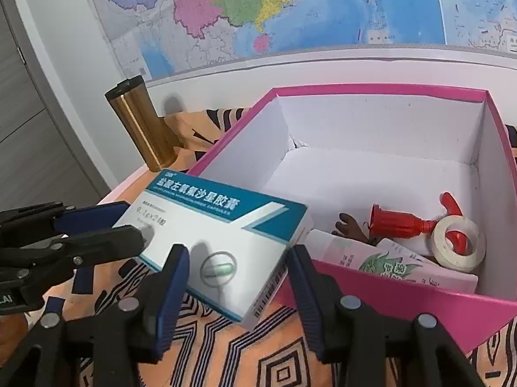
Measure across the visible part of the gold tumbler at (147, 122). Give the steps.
Real span ≈ 6.9 cm
Endpoints: (128, 133), (159, 117)
Span in pixels = √((159 - 128)² + (133 - 117)²) = 35 px
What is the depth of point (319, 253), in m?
0.198
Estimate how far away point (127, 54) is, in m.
0.626
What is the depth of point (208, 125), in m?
0.522
